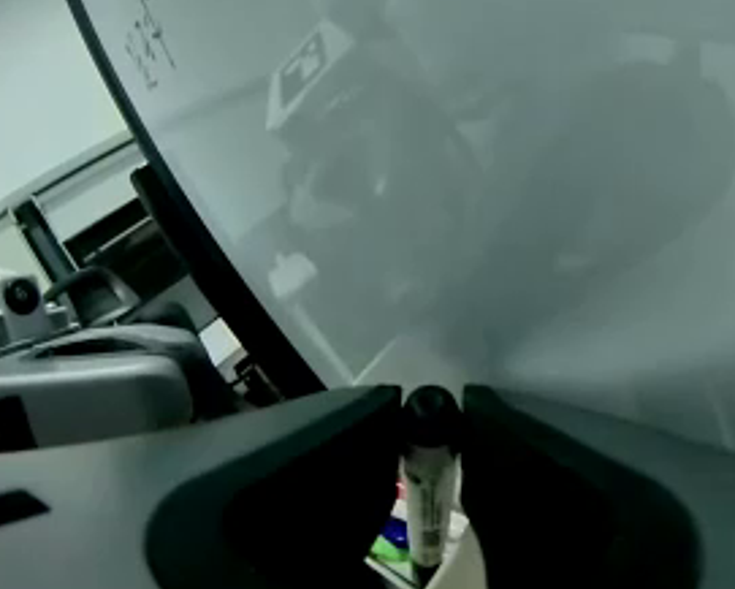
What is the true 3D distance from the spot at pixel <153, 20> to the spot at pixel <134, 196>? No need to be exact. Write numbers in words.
two hundred thirty-three centimetres
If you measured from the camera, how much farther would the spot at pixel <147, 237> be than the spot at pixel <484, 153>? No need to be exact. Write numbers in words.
two hundred eleven centimetres
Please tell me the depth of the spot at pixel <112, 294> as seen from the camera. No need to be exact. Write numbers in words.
one hundred seventeen centimetres
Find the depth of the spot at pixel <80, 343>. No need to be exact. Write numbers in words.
eighteen centimetres
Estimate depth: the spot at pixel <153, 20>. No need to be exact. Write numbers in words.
eleven centimetres
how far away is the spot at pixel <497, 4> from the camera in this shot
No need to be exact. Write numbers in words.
four centimetres
